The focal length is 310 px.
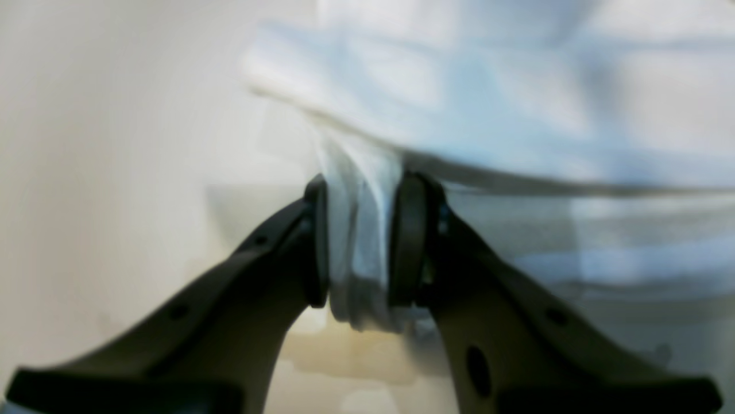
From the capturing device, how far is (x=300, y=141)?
0.110 meters

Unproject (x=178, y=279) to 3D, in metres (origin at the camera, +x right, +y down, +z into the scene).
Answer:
(-0.086, 0.030, 0.136)

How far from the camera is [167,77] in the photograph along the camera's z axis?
0.380ft

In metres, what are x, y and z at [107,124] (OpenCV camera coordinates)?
(-0.107, -0.035, 0.125)

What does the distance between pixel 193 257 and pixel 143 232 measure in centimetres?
2.5

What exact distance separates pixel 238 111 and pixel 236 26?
0.028m

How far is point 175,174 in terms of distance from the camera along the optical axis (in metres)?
0.125

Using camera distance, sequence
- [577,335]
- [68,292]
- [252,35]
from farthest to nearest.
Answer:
[68,292] > [252,35] > [577,335]

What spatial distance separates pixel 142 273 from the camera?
13.9 centimetres

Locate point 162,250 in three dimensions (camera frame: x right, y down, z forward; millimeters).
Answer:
(-91, 17, 134)

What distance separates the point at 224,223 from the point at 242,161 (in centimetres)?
2.7

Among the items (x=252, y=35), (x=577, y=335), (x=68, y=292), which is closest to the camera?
(x=577, y=335)

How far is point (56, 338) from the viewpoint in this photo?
0.519ft

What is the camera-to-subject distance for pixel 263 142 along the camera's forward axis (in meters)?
0.115

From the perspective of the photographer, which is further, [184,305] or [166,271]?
[166,271]

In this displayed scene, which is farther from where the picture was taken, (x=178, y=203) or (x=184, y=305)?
(x=178, y=203)

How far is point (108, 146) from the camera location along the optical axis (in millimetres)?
127

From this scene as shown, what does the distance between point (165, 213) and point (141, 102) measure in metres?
0.044

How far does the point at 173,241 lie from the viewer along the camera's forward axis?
0.132 m

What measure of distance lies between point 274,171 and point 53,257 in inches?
4.87

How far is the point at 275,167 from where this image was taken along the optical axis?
0.117m

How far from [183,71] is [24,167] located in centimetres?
9.4
